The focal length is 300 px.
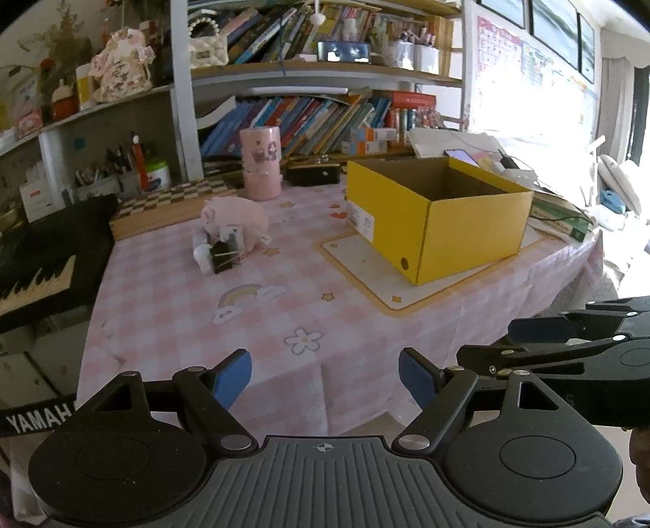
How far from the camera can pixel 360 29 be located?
2.280 ft

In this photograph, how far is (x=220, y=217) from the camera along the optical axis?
432mm

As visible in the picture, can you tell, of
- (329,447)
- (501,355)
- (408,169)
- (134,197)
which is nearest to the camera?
(329,447)

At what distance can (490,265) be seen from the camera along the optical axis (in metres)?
0.432

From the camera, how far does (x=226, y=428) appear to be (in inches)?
2.52

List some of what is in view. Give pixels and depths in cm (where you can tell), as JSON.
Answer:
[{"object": "black binder clip", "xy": [222, 256], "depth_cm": 41.6}, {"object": "pink plush toy", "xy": [238, 217], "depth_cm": 43.5}, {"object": "pink cylinder tin", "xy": [261, 163], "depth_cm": 61.4}, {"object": "black keyboard", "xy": [37, 260]}, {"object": "open yellow cardboard box", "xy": [443, 215], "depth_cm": 33.8}]

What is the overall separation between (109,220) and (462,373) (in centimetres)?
67.8

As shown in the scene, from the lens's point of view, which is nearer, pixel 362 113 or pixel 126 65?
pixel 126 65

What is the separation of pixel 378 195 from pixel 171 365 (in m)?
0.351

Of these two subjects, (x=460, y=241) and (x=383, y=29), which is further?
(x=383, y=29)

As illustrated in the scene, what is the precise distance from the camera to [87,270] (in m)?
0.416

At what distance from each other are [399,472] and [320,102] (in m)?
0.945

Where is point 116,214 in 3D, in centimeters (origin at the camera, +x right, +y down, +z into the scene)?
(-46.0, -14.3, 53.9)

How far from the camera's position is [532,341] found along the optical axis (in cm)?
18.2

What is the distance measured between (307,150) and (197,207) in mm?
431

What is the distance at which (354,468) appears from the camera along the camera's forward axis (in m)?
0.052

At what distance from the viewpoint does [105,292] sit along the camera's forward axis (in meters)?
0.386

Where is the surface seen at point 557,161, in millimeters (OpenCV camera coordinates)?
(1708, -874, 1633)
